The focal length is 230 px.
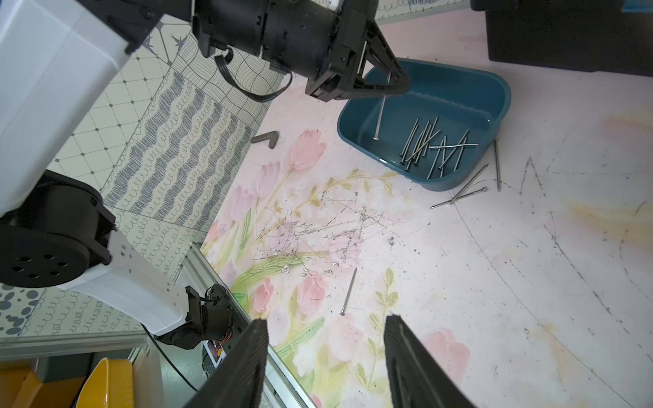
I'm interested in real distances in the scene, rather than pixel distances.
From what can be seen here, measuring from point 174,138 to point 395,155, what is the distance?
22.53 inches

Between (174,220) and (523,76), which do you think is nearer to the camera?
(523,76)

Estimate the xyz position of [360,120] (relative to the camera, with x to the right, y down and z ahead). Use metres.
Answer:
(0.074, -0.149, 0.462)

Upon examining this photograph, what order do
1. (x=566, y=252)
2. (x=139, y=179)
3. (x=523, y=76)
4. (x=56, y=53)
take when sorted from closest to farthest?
(x=56, y=53) < (x=566, y=252) < (x=523, y=76) < (x=139, y=179)

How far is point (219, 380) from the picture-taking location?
6.3 centimetres

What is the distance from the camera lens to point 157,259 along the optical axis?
67.2 cm

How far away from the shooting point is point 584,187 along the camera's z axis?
263 mm

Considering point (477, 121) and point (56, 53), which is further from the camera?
point (477, 121)

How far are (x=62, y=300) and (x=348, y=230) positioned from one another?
71.3 centimetres

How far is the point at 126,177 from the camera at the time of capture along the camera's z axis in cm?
56.7

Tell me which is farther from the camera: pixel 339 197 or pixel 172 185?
pixel 172 185

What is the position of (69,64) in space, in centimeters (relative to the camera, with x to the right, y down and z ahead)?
(-17.6, -8.7, 15.8)

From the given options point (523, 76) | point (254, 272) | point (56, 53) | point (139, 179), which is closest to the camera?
point (56, 53)

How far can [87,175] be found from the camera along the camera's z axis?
0.518 meters

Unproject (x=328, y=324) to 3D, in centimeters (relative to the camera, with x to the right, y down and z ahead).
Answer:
(0.9, 19.8, 38.7)

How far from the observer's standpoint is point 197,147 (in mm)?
660

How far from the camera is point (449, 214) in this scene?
0.335m

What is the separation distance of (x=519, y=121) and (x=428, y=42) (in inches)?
9.54

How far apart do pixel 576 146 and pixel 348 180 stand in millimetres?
316

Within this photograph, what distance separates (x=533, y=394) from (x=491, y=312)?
73 mm

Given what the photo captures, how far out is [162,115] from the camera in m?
0.582

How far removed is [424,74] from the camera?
38.2cm

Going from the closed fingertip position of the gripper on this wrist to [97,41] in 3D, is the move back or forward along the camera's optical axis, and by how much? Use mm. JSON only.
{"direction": "forward", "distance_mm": 61}

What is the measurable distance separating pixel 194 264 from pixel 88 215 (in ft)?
1.561

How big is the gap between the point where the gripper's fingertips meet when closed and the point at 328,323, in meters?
0.328

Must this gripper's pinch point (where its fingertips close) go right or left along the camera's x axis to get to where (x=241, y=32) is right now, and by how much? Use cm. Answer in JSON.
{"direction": "left", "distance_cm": 6.8}

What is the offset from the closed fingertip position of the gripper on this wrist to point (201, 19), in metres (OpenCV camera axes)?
(-0.098, -0.185, 0.088)
